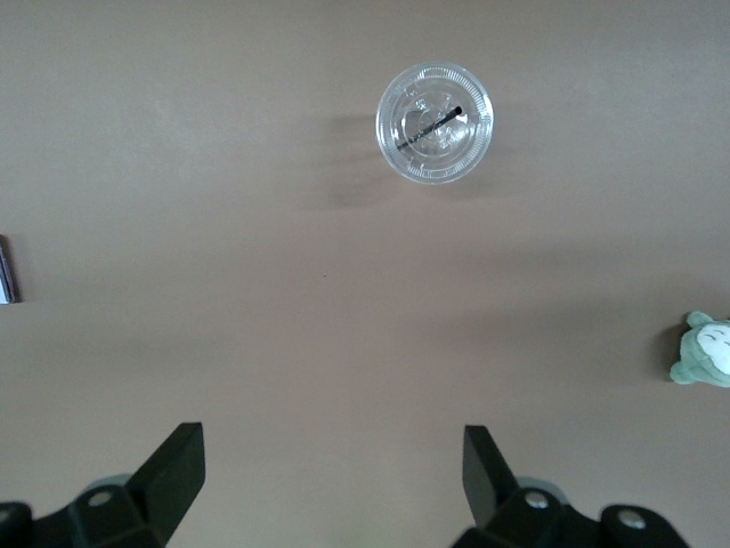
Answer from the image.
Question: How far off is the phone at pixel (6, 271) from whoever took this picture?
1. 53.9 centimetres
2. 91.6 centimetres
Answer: 1

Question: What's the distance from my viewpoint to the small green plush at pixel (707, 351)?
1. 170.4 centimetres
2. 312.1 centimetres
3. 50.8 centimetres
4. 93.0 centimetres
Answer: 3

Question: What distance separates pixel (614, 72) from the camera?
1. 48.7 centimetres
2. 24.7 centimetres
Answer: 1

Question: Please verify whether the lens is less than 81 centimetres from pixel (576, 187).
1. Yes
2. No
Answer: 1

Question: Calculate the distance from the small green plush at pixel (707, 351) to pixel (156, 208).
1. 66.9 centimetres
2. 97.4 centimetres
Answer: 1

